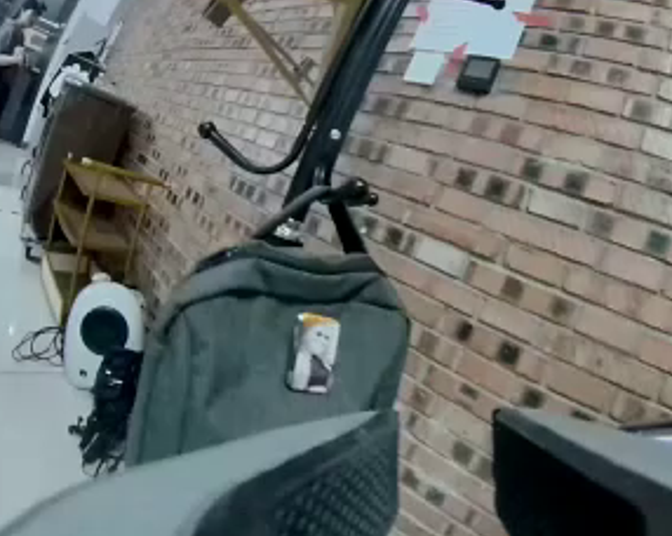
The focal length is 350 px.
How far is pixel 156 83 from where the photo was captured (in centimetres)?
205.6

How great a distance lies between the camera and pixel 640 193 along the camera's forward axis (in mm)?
467

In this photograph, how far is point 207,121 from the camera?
148.9 centimetres

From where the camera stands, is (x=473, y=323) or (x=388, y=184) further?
(x=388, y=184)

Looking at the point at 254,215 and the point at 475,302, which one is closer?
the point at 475,302

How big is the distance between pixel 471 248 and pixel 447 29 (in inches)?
22.77

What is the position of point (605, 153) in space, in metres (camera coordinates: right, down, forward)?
(0.490, -0.219, 0.512)

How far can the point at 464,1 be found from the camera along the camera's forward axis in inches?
29.08

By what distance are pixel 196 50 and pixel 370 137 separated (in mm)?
1458

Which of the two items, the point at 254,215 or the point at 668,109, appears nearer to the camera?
the point at 668,109

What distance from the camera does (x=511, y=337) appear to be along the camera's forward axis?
2.007ft

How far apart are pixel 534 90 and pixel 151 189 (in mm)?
1765

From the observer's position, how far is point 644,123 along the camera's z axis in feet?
1.52

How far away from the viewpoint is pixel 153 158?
182.8 cm

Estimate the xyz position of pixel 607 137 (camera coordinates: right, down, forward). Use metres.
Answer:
(0.498, -0.254, 0.510)

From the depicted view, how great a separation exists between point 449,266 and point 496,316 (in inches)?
5.64

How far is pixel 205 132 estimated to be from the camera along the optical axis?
418 millimetres
